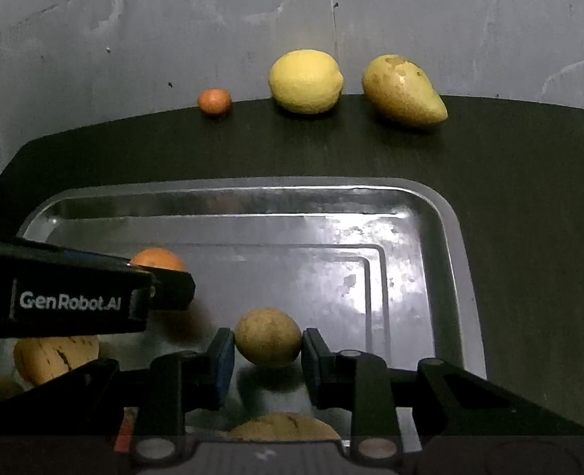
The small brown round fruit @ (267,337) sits 12.6 centimetres from the camera.
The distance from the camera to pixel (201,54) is 31.0 centimetres.
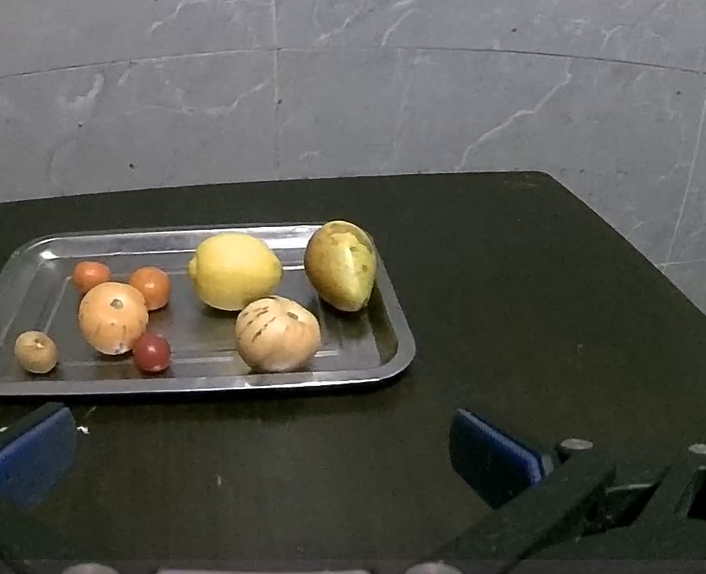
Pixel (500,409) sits 32.6 centimetres from the camera.
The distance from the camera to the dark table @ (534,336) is 38.4 centimetres.
